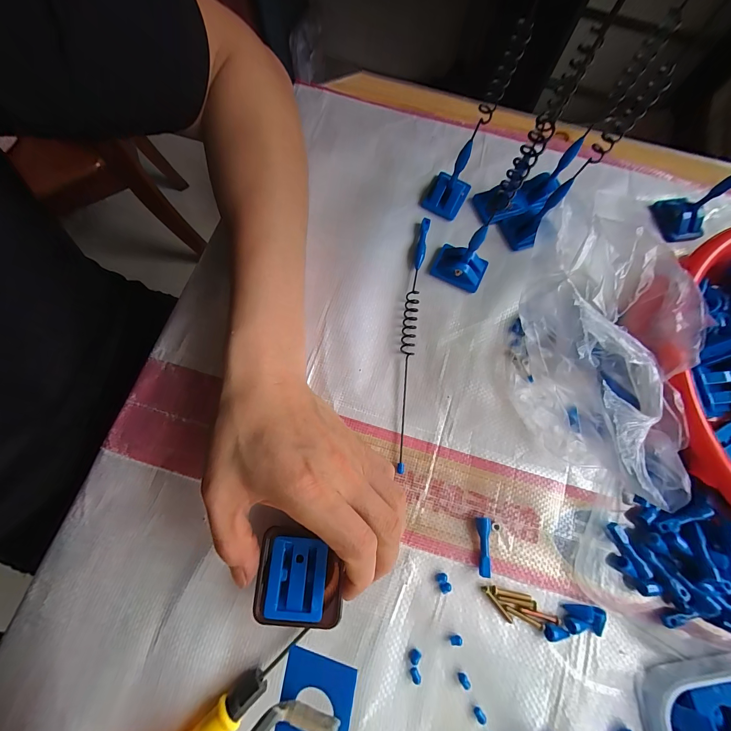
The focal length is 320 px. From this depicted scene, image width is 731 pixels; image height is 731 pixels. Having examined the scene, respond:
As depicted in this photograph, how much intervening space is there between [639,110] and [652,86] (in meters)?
0.012

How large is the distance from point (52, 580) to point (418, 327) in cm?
31.2

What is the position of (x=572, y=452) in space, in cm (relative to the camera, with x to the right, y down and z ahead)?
(15.3, 6.4, 23.9)

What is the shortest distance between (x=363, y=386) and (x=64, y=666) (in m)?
0.258

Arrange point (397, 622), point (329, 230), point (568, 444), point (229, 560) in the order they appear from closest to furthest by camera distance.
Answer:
point (229, 560)
point (397, 622)
point (568, 444)
point (329, 230)

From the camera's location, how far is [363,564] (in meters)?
0.164

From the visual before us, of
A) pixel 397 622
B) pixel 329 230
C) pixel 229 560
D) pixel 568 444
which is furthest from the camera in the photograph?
pixel 329 230

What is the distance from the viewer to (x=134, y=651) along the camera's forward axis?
0.677ft

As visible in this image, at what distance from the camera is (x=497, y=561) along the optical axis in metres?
0.230

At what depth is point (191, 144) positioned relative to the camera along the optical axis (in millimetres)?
1163

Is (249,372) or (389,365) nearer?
(249,372)

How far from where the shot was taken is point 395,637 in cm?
21.5

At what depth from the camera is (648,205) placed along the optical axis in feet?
1.082

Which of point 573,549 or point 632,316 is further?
point 632,316

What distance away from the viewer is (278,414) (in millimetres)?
186

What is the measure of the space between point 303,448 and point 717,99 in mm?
1253

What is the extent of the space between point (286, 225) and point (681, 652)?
39.2cm

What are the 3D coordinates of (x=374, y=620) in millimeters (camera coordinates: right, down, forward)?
(6, 171, 217)

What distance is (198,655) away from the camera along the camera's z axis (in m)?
0.207

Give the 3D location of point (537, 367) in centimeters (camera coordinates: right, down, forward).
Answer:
(13.1, 0.1, 24.7)

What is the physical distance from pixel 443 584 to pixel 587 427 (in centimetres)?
14.8

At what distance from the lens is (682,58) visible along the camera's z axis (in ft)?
2.560
